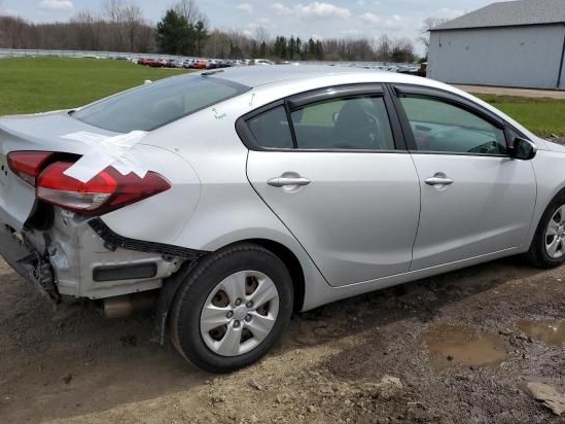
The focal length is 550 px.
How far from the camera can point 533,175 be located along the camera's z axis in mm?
4267

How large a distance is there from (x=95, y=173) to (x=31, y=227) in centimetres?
57

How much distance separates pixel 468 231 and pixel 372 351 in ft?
3.93

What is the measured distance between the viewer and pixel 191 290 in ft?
9.25

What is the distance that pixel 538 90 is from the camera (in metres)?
41.2

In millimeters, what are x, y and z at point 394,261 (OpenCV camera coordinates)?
(740, 329, 3640)

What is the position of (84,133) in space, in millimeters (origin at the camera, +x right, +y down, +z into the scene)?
(-1071, -427, 2990)

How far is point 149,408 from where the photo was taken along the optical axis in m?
2.85

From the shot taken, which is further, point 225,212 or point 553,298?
point 553,298

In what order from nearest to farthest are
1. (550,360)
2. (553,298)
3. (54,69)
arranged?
(550,360) → (553,298) → (54,69)

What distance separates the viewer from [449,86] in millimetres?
4015

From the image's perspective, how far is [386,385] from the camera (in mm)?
3061

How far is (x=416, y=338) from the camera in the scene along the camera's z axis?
11.9 ft

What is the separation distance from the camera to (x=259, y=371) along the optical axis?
3.19 metres

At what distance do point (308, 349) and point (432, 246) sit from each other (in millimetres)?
1134

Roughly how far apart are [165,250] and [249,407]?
0.93 meters

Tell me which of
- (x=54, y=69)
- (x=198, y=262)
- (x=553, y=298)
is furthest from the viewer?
(x=54, y=69)

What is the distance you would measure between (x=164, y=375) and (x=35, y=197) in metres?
1.22

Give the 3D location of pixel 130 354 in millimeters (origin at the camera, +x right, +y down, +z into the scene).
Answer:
(-924, 865, 3350)

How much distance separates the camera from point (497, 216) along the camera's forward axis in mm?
4103

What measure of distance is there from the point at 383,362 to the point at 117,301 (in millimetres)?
1584

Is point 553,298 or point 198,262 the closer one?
point 198,262
